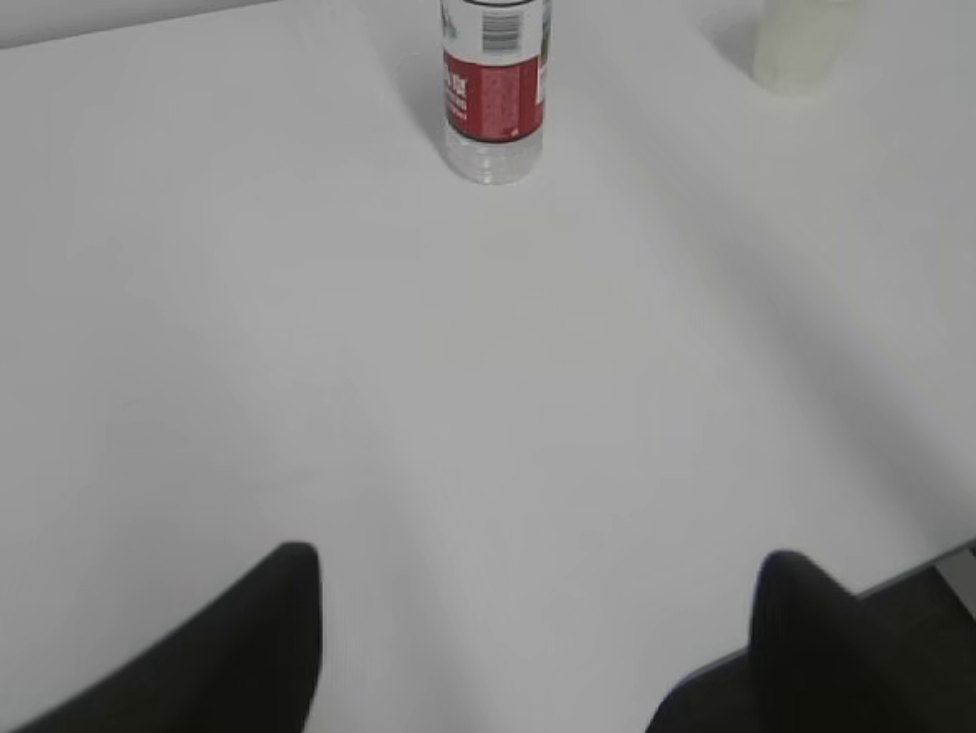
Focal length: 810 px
Q1. How far must the end effector move forward until its tips are level with the bottle at pixel 498,40? Report lengths in cm.
A1. roughly 37.0 centimetres

Q2. Which way to the bottle at pixel 498,40 from the tool tip, left or right?
A2. left

Q3. Up or down, going by the wrist camera, to point the end effector at the bottle at pixel 498,40?
A3. up

